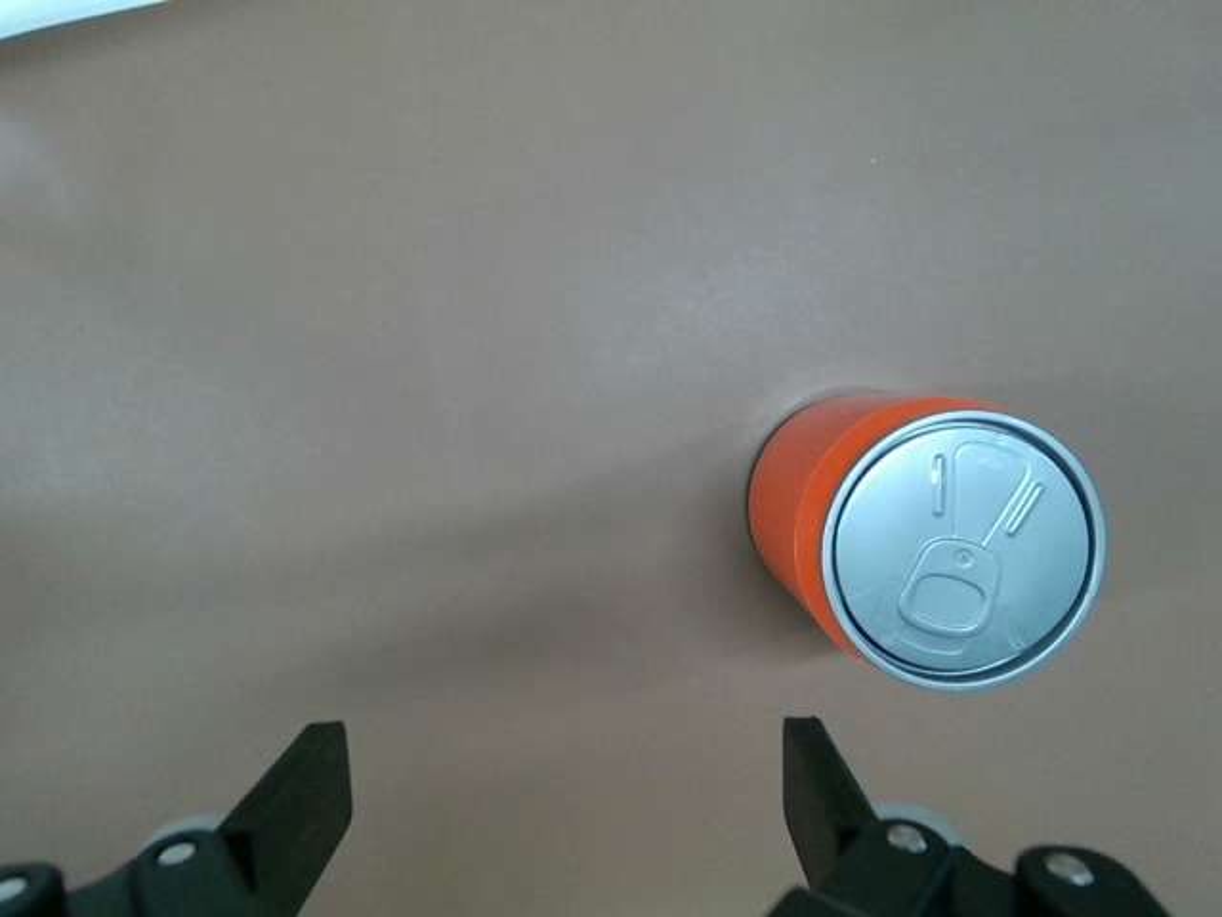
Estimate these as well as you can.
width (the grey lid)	17 cm.
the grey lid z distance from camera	43 cm.
